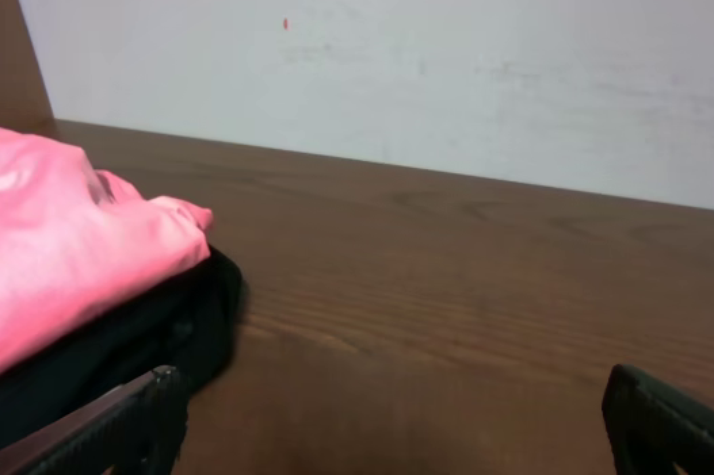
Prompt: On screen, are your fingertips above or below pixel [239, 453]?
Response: above

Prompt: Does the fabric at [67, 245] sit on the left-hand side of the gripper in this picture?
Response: yes

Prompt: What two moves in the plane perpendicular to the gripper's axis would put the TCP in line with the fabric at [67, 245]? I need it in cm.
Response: left 15.1 centimeters; down 2.4 centimeters

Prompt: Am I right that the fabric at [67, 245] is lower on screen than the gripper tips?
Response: no

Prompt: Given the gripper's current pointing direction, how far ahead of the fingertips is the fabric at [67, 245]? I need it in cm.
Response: 11.2 centimeters

